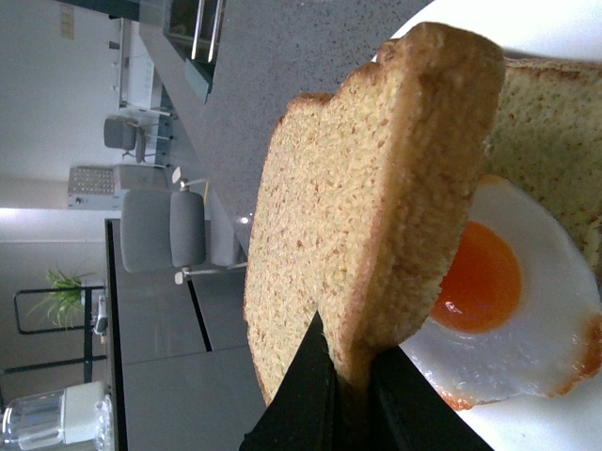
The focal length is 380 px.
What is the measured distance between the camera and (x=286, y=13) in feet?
1.230

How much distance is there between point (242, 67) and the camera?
0.496 m

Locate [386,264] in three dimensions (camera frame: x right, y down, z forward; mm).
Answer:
(15, 6, 67)

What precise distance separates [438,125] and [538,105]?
0.294ft

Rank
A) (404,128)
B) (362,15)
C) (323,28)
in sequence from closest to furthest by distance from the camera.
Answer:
(404,128) < (362,15) < (323,28)

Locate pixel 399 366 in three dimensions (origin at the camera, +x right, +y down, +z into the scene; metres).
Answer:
(0.019, 0.026, 0.071)

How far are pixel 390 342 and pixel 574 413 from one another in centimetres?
10.6

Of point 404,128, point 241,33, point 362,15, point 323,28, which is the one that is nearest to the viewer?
point 404,128

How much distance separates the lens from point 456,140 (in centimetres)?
6.3

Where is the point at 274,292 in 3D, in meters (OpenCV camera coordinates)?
(-0.010, 0.024, 0.144)

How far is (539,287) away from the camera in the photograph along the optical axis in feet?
0.382

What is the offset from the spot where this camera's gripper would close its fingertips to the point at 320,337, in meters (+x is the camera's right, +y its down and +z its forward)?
(-0.004, 0.000, -0.022)

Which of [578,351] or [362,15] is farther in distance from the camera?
[362,15]

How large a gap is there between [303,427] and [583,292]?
9.8 centimetres

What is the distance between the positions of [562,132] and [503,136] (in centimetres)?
1.8

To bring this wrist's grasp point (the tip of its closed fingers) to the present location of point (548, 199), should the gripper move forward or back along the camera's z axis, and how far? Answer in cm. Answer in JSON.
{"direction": "forward", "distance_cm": 2.5}

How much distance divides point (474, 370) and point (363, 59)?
0.693ft

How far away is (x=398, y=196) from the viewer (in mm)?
64

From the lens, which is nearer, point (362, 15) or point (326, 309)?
point (326, 309)

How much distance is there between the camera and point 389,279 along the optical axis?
68mm

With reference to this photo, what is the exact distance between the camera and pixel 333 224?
85mm

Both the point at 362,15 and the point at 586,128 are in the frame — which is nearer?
the point at 586,128

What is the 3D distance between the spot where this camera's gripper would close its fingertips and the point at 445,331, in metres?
0.053

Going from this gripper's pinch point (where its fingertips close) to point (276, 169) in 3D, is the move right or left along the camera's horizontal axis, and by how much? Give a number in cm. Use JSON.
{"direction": "left", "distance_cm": 1.9}

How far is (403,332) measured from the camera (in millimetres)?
73

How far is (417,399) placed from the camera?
66 mm

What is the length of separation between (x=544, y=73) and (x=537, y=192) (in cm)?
4.0
